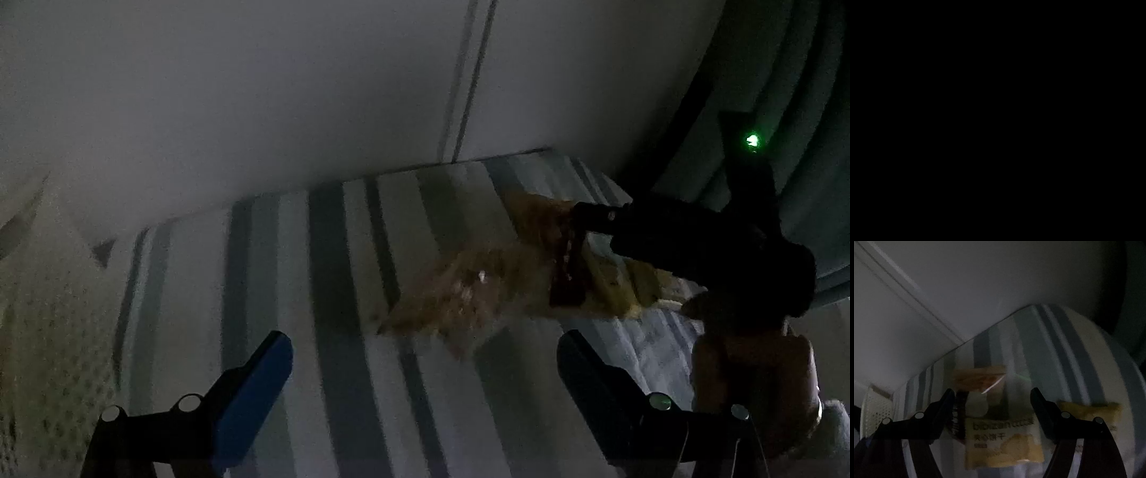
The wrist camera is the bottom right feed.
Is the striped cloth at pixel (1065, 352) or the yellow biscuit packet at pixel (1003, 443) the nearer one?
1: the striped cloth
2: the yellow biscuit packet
2: the yellow biscuit packet
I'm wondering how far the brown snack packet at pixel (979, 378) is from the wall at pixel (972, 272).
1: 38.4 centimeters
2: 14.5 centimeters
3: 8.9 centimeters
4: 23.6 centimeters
2: 14.5 centimeters
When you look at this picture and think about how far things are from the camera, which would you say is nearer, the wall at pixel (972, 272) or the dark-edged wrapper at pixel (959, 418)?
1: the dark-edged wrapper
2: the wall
1: the dark-edged wrapper
